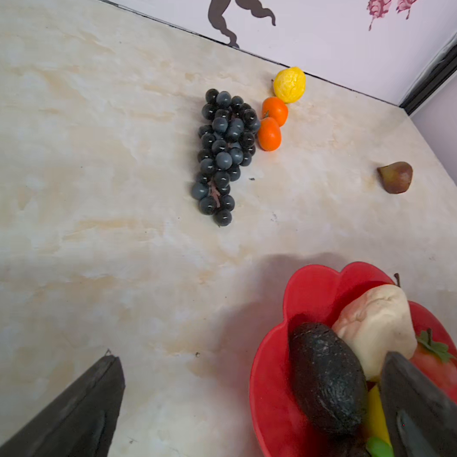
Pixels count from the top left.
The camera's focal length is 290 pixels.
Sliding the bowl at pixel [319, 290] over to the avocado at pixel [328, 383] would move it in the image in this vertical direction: down.
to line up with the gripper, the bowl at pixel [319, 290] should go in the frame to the left.
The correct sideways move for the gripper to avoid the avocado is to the left.
